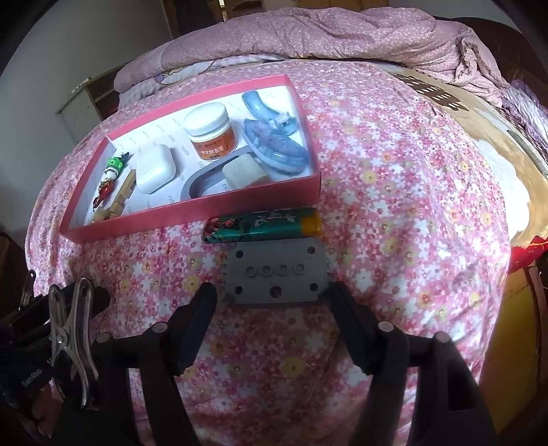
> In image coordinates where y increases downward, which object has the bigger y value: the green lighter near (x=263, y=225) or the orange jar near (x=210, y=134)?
the green lighter
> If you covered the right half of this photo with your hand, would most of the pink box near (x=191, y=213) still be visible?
yes
